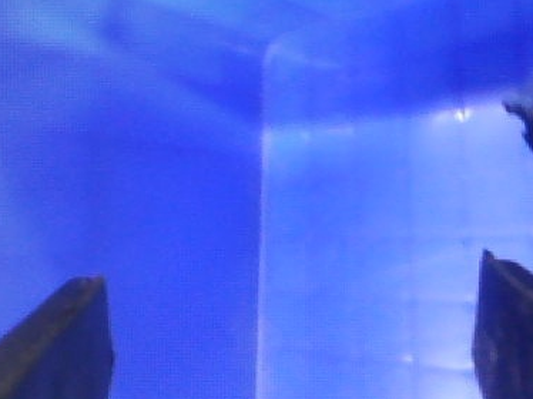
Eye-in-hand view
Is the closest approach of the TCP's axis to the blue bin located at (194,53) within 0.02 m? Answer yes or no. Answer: No
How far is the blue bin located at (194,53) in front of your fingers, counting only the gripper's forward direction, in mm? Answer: 167
